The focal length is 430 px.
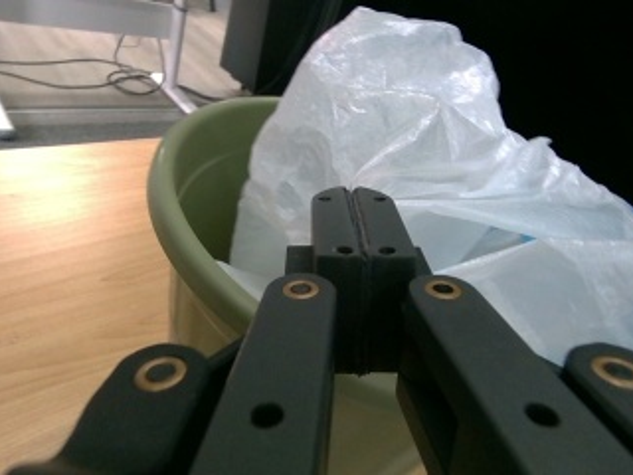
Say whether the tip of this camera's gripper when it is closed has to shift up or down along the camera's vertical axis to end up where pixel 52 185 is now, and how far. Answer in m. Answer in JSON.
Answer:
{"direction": "up", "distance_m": 0.048}

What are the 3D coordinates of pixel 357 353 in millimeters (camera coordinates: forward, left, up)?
(92, -9, -25)

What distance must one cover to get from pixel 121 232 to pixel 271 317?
38.5 cm

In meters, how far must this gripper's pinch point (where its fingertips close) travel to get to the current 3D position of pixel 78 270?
0.327

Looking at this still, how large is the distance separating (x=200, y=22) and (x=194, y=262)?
10.763ft

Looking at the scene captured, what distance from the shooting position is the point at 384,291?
88 millimetres

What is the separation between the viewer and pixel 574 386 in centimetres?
5.8

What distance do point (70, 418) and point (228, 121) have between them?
211 mm

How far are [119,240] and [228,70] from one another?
6.385 ft

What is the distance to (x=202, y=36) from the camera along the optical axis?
276.9cm

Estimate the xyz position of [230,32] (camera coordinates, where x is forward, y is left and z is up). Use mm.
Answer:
(2099, 419, 1002)

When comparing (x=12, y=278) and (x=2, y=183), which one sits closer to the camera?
(x=12, y=278)

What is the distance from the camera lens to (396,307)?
0.089 meters

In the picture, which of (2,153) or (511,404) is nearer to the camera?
(511,404)

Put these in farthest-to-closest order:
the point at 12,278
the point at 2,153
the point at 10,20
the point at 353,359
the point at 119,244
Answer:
1. the point at 10,20
2. the point at 2,153
3. the point at 119,244
4. the point at 12,278
5. the point at 353,359

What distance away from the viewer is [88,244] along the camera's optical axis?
385 mm

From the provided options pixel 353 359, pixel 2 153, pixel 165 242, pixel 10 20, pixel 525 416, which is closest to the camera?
pixel 525 416

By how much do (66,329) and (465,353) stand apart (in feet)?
1.090

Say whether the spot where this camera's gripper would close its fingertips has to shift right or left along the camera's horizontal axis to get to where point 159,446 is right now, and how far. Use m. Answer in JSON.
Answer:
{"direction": "left", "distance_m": 0.024}

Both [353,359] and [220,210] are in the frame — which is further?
[220,210]

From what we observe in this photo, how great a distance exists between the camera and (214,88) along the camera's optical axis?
2213 millimetres

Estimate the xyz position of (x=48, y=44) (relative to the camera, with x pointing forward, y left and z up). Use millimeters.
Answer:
(2022, 1260, 908)

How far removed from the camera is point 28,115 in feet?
5.088

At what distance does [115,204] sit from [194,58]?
2.272 metres

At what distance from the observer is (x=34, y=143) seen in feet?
4.759

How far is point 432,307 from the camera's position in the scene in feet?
0.233

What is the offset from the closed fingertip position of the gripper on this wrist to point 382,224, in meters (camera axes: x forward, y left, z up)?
(-0.008, -0.009, -0.002)
